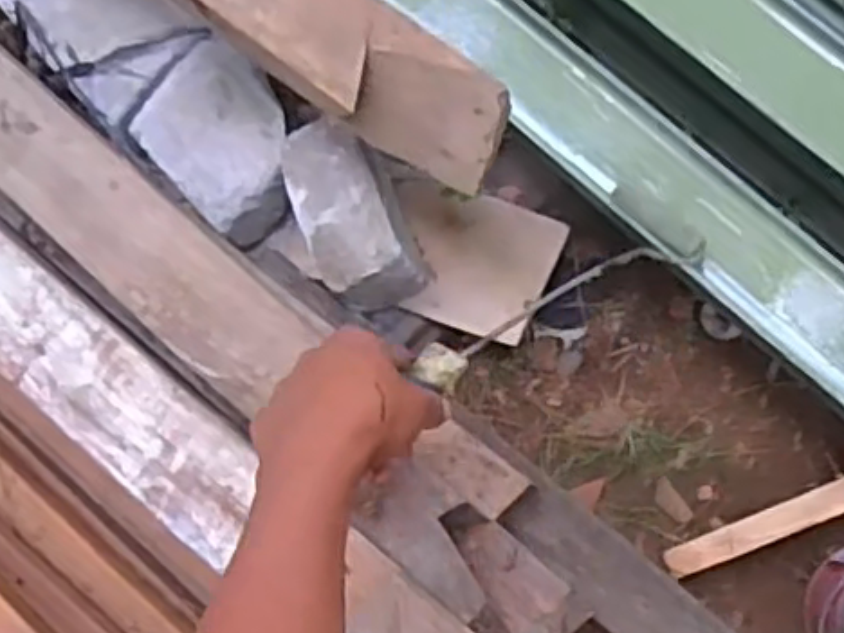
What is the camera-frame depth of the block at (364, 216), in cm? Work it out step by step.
Edge pixels: (305, 124), (385, 309)
True size across the view: about 23.2 cm
Apparent size = sqrt((385 - 305)^2 + (309 - 124)^2) = 202 px
Focal length: about 1080 px
Distance from the camera = focal length * true size / apparent size = 1080 * 23.2 / 202 = 124.0 cm
